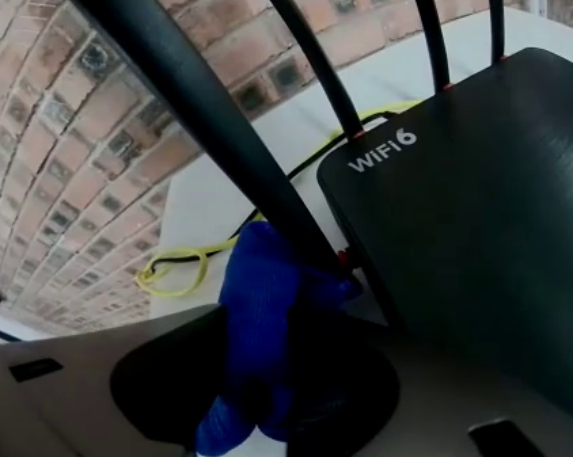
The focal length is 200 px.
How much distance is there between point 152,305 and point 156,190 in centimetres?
24.5

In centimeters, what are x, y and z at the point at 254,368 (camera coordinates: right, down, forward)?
(-1.3, 6.4, 8.5)

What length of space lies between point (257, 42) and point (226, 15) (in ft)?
0.182

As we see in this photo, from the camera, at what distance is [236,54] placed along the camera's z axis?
0.211 meters

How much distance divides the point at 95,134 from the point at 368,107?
39.9cm

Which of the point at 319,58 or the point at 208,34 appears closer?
the point at 319,58

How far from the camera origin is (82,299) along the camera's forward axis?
0.592 meters

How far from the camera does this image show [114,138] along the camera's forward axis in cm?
24.0

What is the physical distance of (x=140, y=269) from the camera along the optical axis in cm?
52.1

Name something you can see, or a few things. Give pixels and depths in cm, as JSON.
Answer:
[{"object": "blue cloth", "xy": [258, 316], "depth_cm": 8.9}]

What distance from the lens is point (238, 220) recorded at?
0.196 metres

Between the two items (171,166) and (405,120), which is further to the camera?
(171,166)

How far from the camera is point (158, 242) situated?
1.479 feet

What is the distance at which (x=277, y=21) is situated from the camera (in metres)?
0.189

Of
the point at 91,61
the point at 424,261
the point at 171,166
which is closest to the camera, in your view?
the point at 424,261

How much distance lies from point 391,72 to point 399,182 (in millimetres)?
238

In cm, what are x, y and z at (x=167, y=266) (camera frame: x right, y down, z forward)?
(-12.7, 4.4, 20.1)

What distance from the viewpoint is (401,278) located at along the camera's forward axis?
7.5 centimetres
